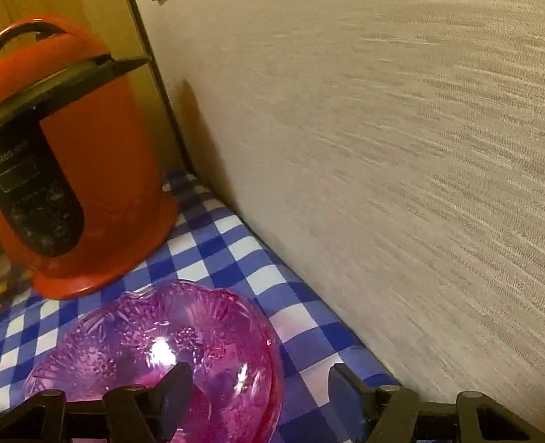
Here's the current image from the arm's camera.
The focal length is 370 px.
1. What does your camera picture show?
It shows a translucent purple-pink dish and an orange and black object on a blue and white checkered surface beside a pale textured wall, with black gripper fingers at the bottom.
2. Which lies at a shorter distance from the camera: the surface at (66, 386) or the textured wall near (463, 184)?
That's the textured wall near (463, 184).
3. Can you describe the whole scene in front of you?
A shiny translucent purple-pink dish with a wavy rim sits on a blue and white checkered surface, with an orange and black object standing behind it on the left. A pale wall with a fine horizontal texture fills the right side. Black gripper parts show along the bottom edge.
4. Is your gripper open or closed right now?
It looks open, with a gap between the two black fingers.
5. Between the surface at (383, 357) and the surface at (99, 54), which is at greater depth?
I think the surface at (99, 54).
